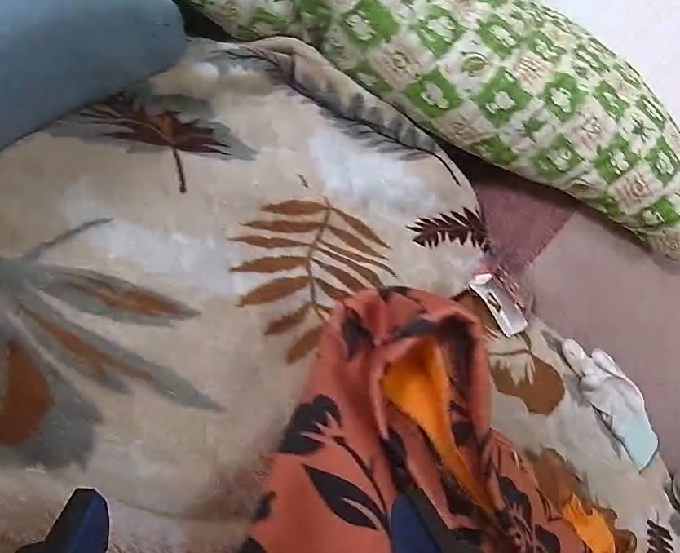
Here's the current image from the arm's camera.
1. Which is nearer to us in this shot, the surface at (671, 265) or the surface at (140, 354)?
(A) the surface at (671, 265)
(B) the surface at (140, 354)
B
2. What's the camera's distance to the surface at (400, 540)?
(A) 0.100 m
(B) 0.150 m
(C) 0.335 m
(D) 0.224 m
A
3. How far back from the lens is the surface at (319, 57)?
(A) 1.725 m
(B) 0.843 m
(C) 0.412 m
(D) 0.201 m
C
4. Estimate how far from the lens the surface at (40, 35) is.
(A) 0.096 m
(B) 0.044 m
(C) 0.209 m
C
5. At what distance from the camera does the surface at (164, 232) appear?
(A) 0.125 m
(B) 0.065 m
(C) 0.242 m
C
6. Say the depth of the surface at (276, 99).
(A) 0.272 m
(B) 0.404 m
B
7. Length of the straight line joining the surface at (400, 540) and the surface at (40, 35)?
(A) 0.275 m
(B) 0.557 m
A
8. Please estimate how far the surface at (276, 99) lies from the surface at (319, 57).
(A) 0.057 m
(B) 0.111 m
A
